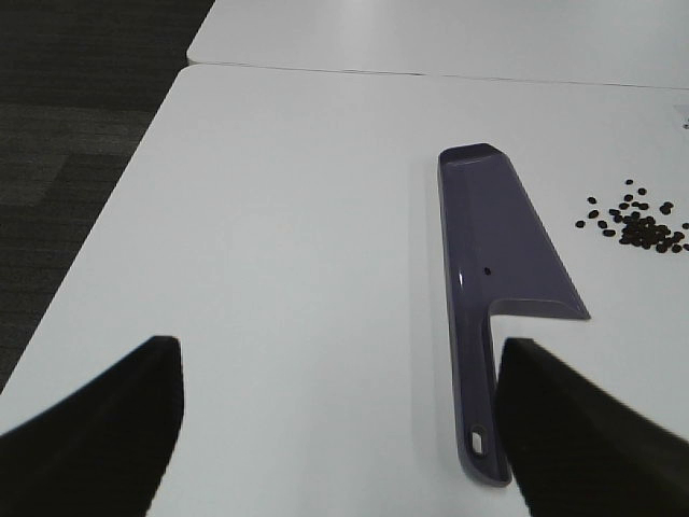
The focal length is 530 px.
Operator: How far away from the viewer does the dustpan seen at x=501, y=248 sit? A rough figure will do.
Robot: About 48 cm.
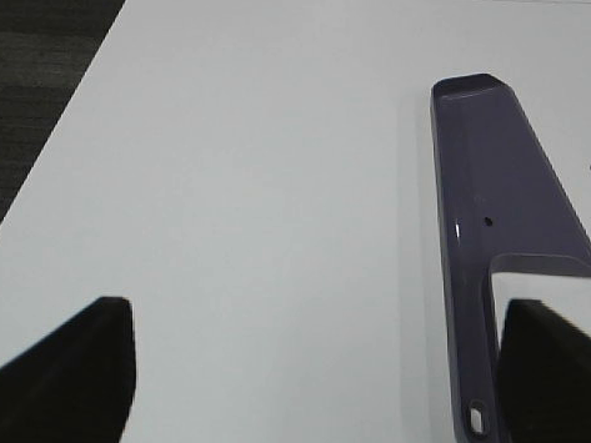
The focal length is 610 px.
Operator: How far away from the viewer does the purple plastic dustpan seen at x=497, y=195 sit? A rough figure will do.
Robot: About 48 cm.
